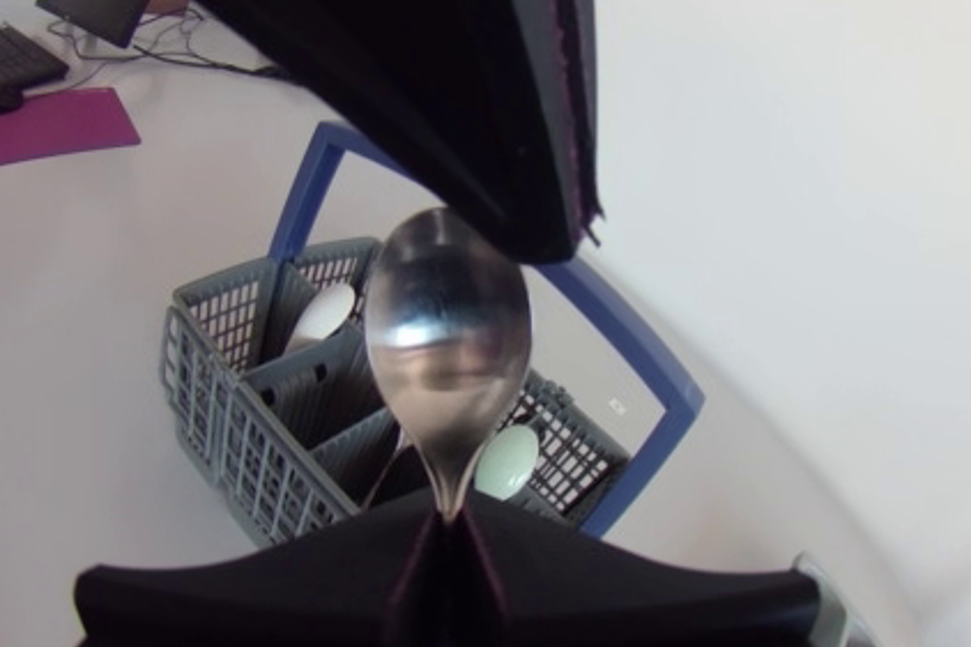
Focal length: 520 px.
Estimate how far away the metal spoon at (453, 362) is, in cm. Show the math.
True size: about 2.5 cm
Opposite edges: (374, 371), (527, 354)
Apparent size = sqrt((527 - 374)^2 + (371 - 354)^2) = 154 px
Depth = focal length * true size / apparent size = 520 * 2.5 / 154 = 8.4 cm
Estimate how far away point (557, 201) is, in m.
0.065
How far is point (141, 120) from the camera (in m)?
0.581
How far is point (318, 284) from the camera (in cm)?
32.7
